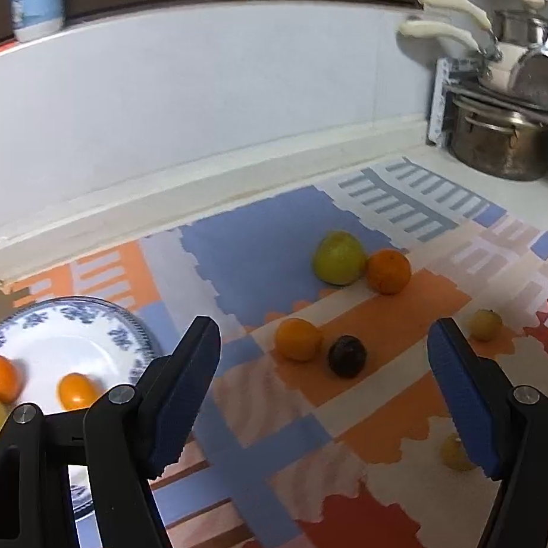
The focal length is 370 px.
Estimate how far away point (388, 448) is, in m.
0.198
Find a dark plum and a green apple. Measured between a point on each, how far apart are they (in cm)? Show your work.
Dark plum: at (348, 356), depth ≈ 24.1 cm
Green apple: at (338, 259), depth ≈ 31.0 cm
Difference in the image plane ≈ 6.2 cm
Depth difference = 31.0 - 24.1 = 6.9 cm
Total distance = √(difference in the image plane² + depth difference²) = √(6.2² + 6.9²) = 9.3 cm
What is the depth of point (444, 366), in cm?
9.7
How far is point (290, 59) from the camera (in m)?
0.432
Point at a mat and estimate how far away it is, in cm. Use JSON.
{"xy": [243, 263], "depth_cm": 35.3}
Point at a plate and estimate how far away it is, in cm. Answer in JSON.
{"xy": [122, 335], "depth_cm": 25.5}
